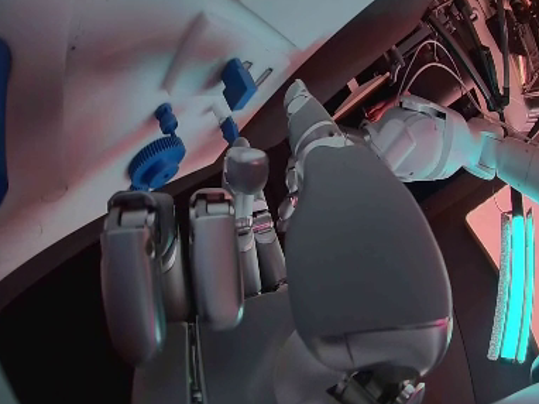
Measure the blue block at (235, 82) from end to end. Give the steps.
Physical span ≈ 2.7 cm
Opposite edges: (227, 66), (246, 104)
Span in pixels = √((246 − 227)² + (104 − 66)²) = 42 px
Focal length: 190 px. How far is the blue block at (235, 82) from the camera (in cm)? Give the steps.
Depth = focal length × physical span ÷ span in pixels = 190 × 2.7 ÷ 42 = 12.2 cm
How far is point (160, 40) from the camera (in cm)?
7.5
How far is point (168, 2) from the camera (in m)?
0.062
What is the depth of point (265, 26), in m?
0.124
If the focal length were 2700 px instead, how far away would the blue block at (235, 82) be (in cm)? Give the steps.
Depth = focal length × physical span ÷ span in pixels = 2700 × 2.7 ÷ 42 = 173.6 cm
